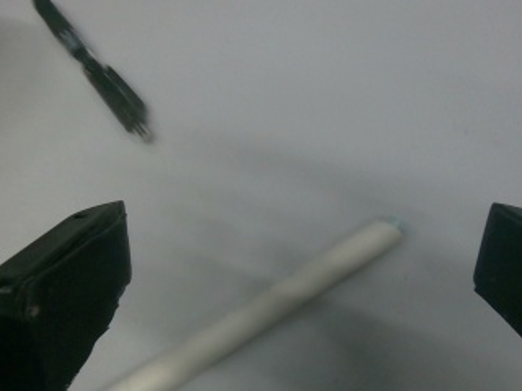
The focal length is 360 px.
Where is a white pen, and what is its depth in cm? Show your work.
Location: (279, 303)
Edge pixels: (248, 301), (266, 329)
Apparent size = √((266 - 248)² + (329 - 301)²) = 33 px
True size ≈ 1.2 cm
Depth = focal length · true size / apparent size = 360 · 1.2 / 33 = 13.1 cm
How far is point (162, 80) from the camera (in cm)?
19.7
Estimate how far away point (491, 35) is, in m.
0.198
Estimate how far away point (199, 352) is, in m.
0.129
